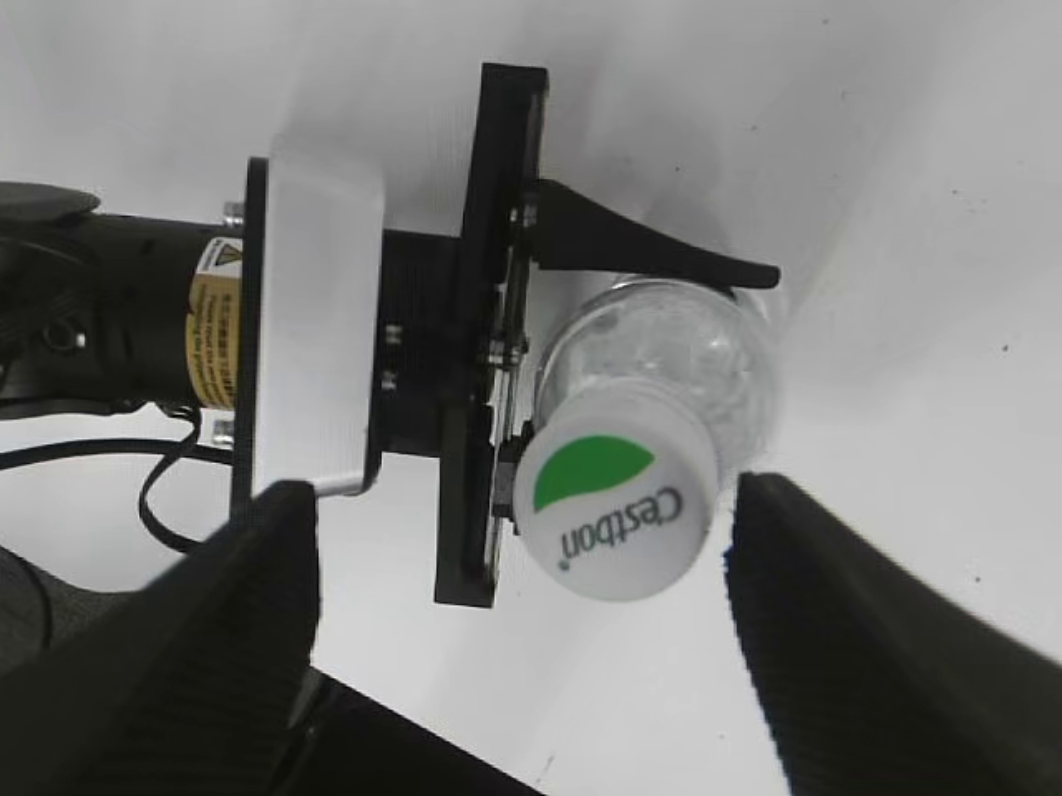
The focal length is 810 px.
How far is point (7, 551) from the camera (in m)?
0.36
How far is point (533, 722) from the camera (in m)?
0.33
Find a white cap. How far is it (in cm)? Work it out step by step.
Position in the image: (618, 480)
Edges: (545, 567), (696, 416)
Apparent size = √((696 - 545)² + (567 - 416)²) = 214 px
Physical size ≈ 3.2 cm
Distance = focal length × physical size / apparent size = 810 × 3.2 / 214 = 12.1 cm
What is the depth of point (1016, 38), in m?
0.24
